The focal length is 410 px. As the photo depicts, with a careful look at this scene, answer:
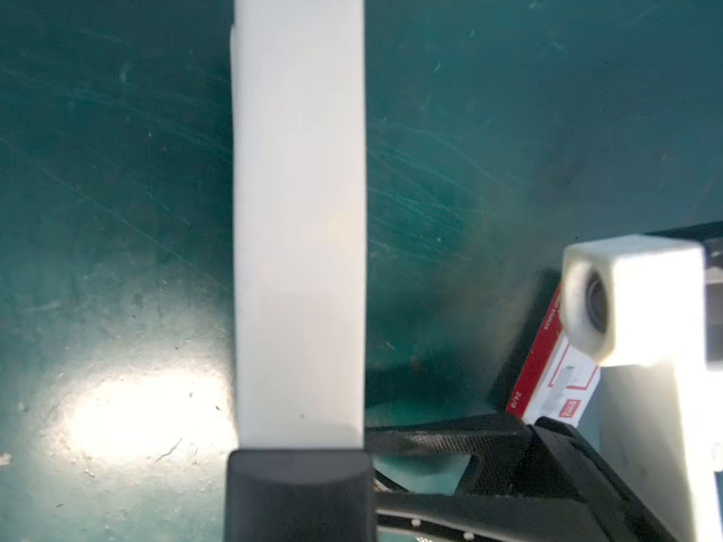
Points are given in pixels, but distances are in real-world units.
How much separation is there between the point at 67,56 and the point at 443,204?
0.132 metres

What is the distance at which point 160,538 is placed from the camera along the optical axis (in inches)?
6.27

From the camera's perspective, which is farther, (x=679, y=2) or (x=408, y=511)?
(x=679, y=2)

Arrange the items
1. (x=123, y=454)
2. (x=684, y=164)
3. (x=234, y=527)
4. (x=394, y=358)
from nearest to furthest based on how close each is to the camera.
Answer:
(x=234, y=527)
(x=123, y=454)
(x=394, y=358)
(x=684, y=164)

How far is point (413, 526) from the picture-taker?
137mm

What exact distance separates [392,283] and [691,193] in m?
0.153

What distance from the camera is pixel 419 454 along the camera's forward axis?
6.65 inches

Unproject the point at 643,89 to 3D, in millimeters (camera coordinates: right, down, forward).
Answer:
(110, -66, 193)

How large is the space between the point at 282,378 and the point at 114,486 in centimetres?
12.6

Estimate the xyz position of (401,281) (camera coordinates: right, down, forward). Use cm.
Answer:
(1.5, 0.5, 17.3)

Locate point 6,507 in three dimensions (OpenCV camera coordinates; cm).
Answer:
(-13.6, 8.4, 12.9)

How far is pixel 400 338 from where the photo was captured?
0.181 m

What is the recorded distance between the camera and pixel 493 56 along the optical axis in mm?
162

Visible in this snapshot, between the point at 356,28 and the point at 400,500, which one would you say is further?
the point at 400,500

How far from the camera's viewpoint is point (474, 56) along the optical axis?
159 millimetres

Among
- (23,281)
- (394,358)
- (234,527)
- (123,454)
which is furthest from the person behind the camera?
(394,358)

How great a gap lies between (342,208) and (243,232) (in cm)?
1.9

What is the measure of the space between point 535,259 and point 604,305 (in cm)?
7.6

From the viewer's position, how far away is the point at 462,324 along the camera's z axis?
0.193 meters

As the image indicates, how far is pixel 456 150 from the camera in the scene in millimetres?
166

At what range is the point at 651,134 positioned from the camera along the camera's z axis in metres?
0.202

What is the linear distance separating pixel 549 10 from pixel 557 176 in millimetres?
56
